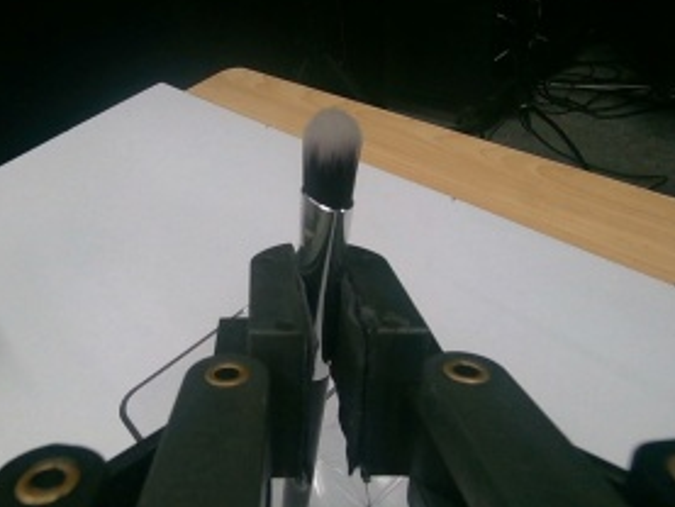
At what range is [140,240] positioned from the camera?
38.5 centimetres

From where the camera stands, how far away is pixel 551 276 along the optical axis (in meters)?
0.315

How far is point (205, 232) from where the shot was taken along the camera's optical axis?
0.382m

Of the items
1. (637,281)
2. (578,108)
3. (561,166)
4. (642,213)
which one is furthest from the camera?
(578,108)

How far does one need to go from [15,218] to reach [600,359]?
0.440 m

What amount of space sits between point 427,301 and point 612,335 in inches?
3.59

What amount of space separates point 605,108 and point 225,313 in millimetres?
1644

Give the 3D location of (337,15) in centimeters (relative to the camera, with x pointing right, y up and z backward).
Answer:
(-0.4, 64.7, -145.3)

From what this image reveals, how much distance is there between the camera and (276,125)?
0.521 meters

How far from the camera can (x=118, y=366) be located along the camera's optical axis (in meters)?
0.297

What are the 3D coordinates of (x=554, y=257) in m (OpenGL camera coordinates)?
(0.124, -0.002, -0.326)

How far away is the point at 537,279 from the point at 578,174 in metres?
0.134

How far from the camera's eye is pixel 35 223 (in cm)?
41.7

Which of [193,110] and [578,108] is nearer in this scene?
[193,110]

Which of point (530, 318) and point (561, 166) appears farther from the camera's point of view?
point (561, 166)

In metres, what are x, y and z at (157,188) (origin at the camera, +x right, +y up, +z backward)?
(-0.152, 0.055, -0.432)

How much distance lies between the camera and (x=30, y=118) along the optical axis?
0.801 meters

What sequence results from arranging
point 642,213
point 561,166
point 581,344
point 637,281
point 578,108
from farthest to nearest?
point 578,108, point 561,166, point 642,213, point 637,281, point 581,344

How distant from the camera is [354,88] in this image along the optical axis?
1553 millimetres

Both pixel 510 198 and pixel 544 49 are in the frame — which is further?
pixel 544 49

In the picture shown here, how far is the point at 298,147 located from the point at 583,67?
5.575 feet

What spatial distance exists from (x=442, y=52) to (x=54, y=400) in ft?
4.844

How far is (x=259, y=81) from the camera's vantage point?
605mm
